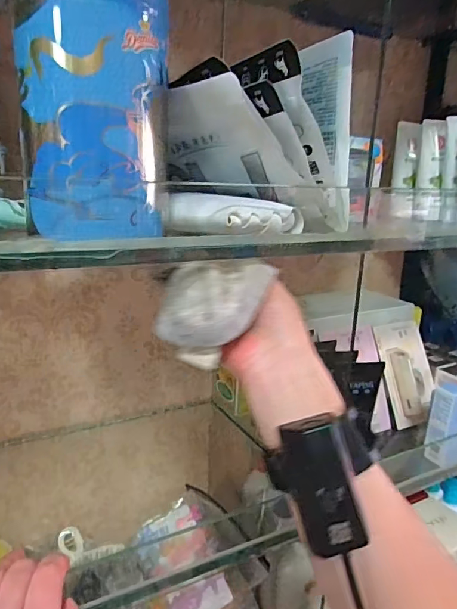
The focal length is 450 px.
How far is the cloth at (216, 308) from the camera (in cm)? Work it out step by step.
Endpoints: (253, 259), (196, 368)
Real span ≈ 8.2 cm
Span in pixels = √((253 − 196)² + (368 − 259)²) = 123 px
Depth = focal length × real span / span in pixels = 450 × 8.2 / 123 = 30.0 cm
